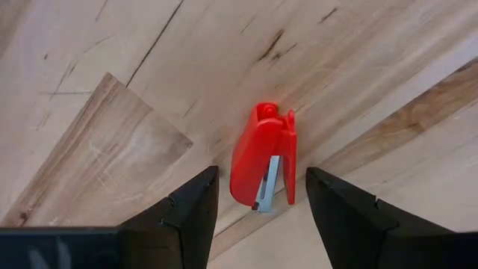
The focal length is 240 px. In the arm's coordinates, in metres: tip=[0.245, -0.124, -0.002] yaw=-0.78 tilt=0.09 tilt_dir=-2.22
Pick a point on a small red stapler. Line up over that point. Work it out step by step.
Small red stapler: pixel (263, 156)
Where the gripper would land: (263, 178)
Error right in the picture ≈ -0.003 m
Error up in the picture ≈ 0.021 m
Picture right, in the arm's axes = (cos(yaw), sin(yaw)) = (cos(-0.78), sin(-0.78)) = (0.711, -0.703)
Picture up, in the arm's axes = (-sin(yaw), cos(yaw)) = (0.703, 0.711)
Move = error right × picture right + error up × picture up = -0.003 × (0.711, -0.703) + 0.021 × (0.703, 0.711) = (0.013, 0.017) m
Target = tip + move = (0.245, -0.124) + (0.013, 0.017) = (0.258, -0.107) m
Length of the move = √(0.013² + 0.017²) = 0.021 m
Lined up to begin with (within 0.02 m)? 0.021 ≥ 0.02, so no
